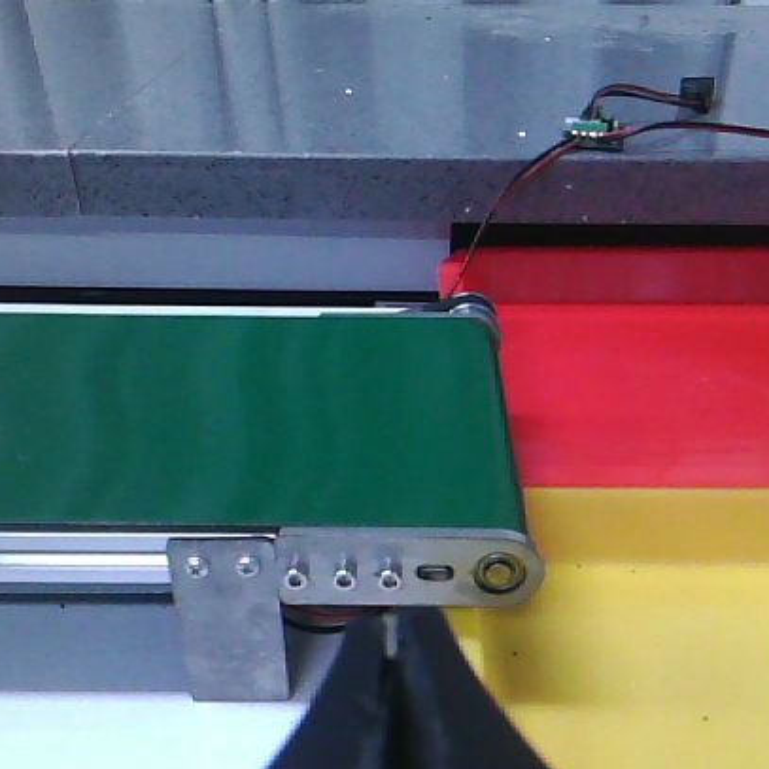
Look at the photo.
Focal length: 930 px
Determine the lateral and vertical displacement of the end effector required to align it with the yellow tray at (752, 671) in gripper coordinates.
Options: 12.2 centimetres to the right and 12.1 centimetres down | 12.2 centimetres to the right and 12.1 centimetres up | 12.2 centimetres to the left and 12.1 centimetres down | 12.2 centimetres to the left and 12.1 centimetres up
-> 12.2 centimetres to the right and 12.1 centimetres down
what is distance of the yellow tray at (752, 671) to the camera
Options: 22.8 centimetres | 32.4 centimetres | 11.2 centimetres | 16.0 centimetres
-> 32.4 centimetres
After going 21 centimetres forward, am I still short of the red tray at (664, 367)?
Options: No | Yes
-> Yes
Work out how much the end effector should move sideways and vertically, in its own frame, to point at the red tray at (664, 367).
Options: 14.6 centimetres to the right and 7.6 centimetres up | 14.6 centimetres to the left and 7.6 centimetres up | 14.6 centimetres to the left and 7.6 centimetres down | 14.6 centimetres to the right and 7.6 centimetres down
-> 14.6 centimetres to the right and 7.6 centimetres down
